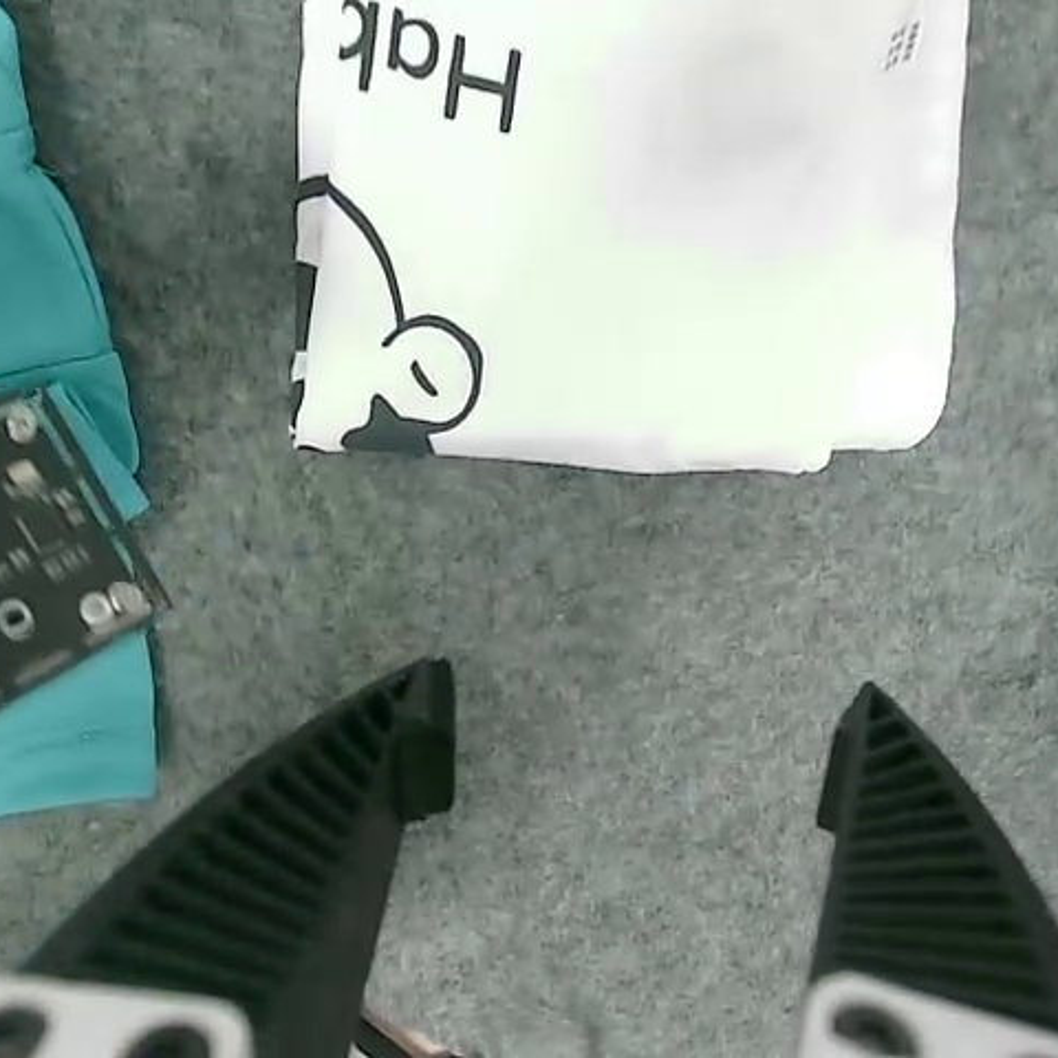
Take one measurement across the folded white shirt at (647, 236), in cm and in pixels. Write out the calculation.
Actual span ≈ 15.8 cm
Edge pixels: (294, 236), (953, 236)
Span in the image = 953 - 294 = 659 px
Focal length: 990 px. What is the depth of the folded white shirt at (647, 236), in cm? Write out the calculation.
Distance from the camera = focal length × actual span / span in the image = 990 × 15.8 / 659 = 23.7 cm
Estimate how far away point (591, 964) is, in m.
0.29
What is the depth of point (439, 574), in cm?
26.5
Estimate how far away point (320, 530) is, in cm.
26.0
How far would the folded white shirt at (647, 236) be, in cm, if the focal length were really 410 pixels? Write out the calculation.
Distance from the camera = focal length × actual span / span in the image = 410 × 15.8 / 659 = 9.8 cm
